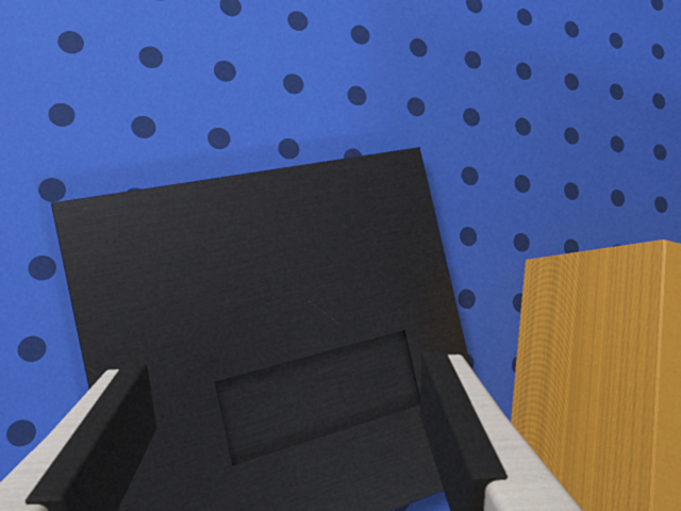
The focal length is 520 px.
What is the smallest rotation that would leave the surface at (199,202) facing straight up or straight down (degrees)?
0°
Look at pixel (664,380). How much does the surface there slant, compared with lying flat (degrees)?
1°
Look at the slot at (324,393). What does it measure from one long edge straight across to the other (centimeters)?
4 cm
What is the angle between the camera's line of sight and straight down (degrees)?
18°
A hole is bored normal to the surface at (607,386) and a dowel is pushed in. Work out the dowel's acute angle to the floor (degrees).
0°
